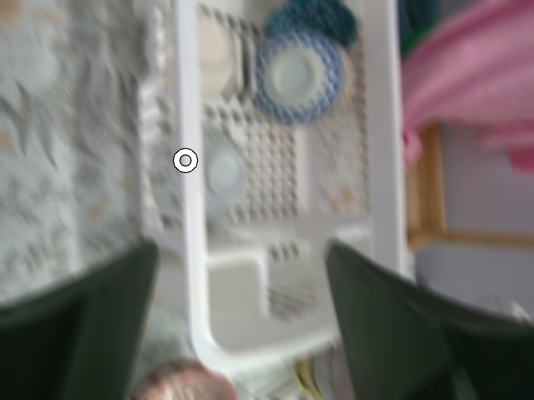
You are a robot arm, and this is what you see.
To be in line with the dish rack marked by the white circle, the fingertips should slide 0.038 m to the left.
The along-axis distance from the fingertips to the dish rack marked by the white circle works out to 0.089 m.
